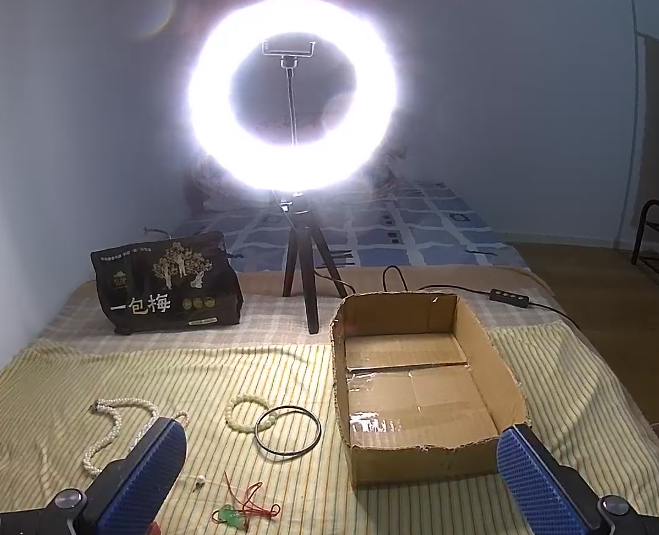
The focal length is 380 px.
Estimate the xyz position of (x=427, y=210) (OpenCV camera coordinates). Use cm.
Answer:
(32.2, -19.4, 121.6)

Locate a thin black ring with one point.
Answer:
(288, 432)

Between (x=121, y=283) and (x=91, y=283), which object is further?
(x=91, y=283)

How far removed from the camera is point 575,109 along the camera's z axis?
151.4 centimetres

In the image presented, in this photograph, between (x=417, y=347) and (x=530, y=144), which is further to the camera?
(x=530, y=144)

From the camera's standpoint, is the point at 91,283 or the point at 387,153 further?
the point at 387,153

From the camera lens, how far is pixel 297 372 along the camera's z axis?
17.88 inches

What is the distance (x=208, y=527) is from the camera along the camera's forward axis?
0.26 meters

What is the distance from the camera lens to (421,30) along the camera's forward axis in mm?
1464

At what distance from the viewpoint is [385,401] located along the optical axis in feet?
1.29

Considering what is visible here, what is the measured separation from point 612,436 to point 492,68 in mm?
1728

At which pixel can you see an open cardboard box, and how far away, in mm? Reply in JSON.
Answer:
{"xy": [422, 394], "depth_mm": 399}

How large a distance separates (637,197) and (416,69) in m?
1.47

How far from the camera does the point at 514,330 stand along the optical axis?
50.1 centimetres

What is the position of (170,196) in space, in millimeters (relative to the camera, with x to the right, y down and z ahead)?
(-536, -251, 1180)

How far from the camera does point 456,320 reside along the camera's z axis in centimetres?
49.5

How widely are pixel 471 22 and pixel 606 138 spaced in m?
0.94

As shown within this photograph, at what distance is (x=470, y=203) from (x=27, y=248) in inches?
70.98

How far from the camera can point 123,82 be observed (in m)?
0.85
